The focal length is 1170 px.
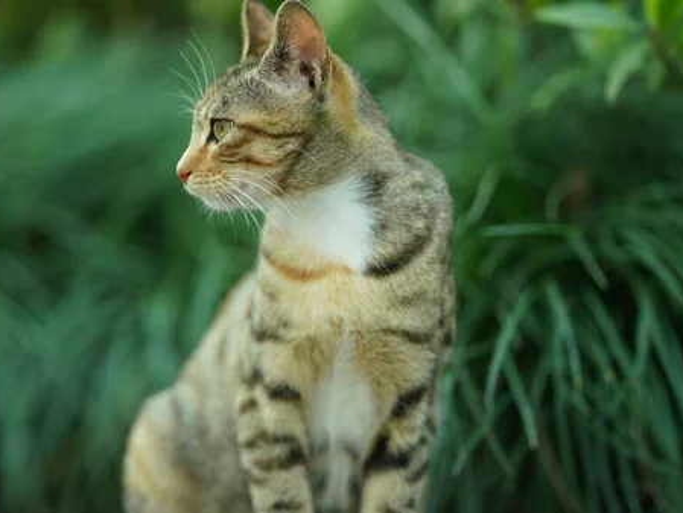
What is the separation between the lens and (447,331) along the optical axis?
2.22 m

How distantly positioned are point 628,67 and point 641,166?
76cm

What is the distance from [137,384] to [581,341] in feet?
4.18

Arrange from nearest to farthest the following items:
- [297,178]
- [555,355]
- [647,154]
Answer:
[297,178], [555,355], [647,154]

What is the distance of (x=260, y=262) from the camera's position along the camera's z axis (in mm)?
2111

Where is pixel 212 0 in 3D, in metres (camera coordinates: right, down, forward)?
(-0.56, -1.10, 5.03)

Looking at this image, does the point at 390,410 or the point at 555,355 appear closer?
the point at 390,410

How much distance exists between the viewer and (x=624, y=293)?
3147 millimetres

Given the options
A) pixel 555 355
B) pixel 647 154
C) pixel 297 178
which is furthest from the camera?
pixel 647 154

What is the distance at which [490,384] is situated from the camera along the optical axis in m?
2.72

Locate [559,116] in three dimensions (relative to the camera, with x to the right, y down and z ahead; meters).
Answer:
(0.65, -0.42, 3.51)

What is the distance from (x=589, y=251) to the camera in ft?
9.89

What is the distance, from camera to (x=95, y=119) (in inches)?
167

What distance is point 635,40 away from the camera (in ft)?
10.2

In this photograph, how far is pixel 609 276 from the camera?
3.12m

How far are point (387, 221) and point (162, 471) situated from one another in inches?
31.6

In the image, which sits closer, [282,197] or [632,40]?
[282,197]

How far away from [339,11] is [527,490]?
1.92 meters

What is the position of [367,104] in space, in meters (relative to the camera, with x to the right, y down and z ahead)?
(0.04, -0.26, 2.04)

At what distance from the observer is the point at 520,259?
3.21 meters

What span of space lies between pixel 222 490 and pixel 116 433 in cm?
102

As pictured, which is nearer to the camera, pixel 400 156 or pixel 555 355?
pixel 400 156

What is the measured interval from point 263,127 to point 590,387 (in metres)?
1.37
